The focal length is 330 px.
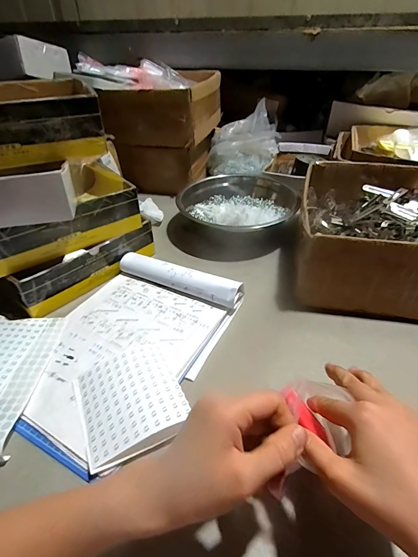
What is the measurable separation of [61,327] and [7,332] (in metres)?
0.073

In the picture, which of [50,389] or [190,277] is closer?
[50,389]

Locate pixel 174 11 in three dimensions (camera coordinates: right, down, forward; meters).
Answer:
(-0.084, -0.652, 0.815)

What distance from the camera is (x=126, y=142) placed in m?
0.807

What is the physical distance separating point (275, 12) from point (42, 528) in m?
0.983

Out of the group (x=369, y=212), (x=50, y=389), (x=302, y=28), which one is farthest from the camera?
(x=302, y=28)

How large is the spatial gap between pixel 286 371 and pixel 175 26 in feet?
2.859

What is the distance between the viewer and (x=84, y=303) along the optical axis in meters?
0.533

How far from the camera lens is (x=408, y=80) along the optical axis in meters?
0.811

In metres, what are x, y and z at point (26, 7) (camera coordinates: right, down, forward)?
(-0.516, -0.765, 0.943)

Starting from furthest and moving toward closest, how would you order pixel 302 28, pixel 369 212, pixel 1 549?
pixel 302 28
pixel 369 212
pixel 1 549

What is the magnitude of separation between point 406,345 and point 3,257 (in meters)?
0.567

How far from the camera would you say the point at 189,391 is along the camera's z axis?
415mm

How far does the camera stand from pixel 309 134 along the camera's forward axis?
3.155 feet

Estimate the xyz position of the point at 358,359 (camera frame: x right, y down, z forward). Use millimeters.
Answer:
(198, 108, 442)

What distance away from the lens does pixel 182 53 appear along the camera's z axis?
0.860m

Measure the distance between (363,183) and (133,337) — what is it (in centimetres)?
55.0

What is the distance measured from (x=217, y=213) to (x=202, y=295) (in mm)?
251

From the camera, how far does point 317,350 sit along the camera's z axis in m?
0.462

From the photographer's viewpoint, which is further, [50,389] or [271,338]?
[271,338]

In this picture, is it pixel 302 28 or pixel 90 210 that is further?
pixel 302 28

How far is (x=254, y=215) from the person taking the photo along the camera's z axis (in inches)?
25.19

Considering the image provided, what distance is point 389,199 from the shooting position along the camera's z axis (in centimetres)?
64.2
